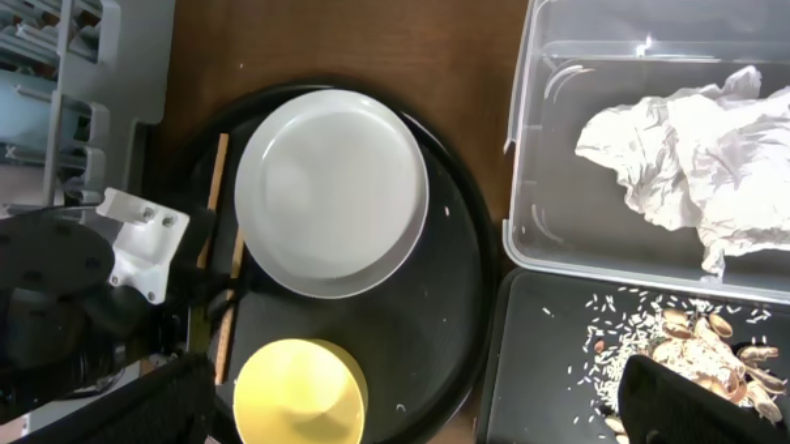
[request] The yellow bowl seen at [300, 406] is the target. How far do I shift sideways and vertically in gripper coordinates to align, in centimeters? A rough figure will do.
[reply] left by 11 cm; down by 25 cm
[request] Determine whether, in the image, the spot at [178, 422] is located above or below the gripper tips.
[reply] below
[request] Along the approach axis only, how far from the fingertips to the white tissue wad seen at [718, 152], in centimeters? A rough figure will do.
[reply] 22 cm
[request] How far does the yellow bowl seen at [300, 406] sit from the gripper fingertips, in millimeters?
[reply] 346 mm
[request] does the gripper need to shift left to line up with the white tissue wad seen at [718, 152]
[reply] no
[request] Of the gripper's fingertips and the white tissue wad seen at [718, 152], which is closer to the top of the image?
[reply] the white tissue wad seen at [718, 152]
